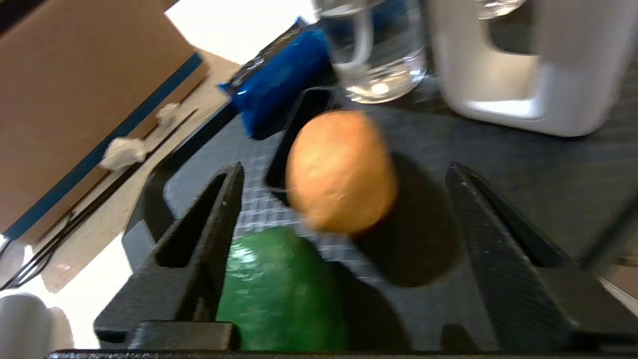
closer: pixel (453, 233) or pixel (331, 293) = pixel (331, 293)
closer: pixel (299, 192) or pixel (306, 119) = pixel (299, 192)
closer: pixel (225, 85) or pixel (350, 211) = pixel (350, 211)
